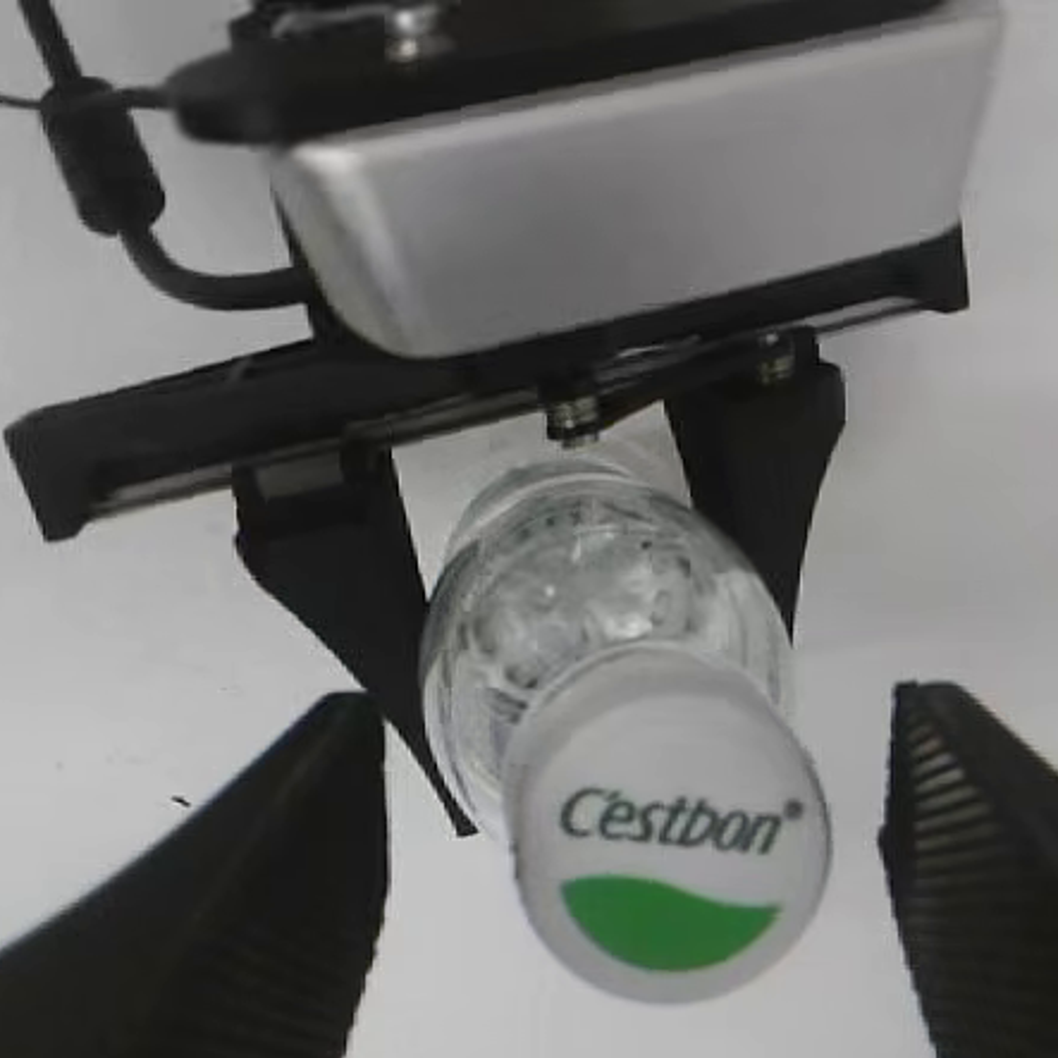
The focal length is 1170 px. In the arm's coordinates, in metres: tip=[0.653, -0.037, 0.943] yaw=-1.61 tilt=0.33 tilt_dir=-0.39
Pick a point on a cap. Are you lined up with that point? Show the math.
Cap: at (669, 837)
Spot straight below the gripper: (646, 775)
Offset right in the picture ≈ -0.001 m
Offset up in the picture ≈ 0.001 m
Picture right, in the arm's axes = (cos(yaw), sin(yaw)) = (cos(-1.61), sin(-1.61)) = (-0.039, -0.999)
Picture up, in the arm's axes = (-sin(yaw), cos(yaw)) = (0.999, -0.039)
Move = offset right × picture right + offset up × picture up = -0.001 × (-0.039, -0.999) + 0.001 × (0.999, -0.039) = (0.001, 0.001) m
Target = tip + move = (0.653, -0.037) + (0.001, 0.001) = (0.654, -0.036) m
Distance to move = √(0.001² + 0.001²) = 0.001 m
Lined up (within 0.02 m)? 0.001 < 0.02, so yes
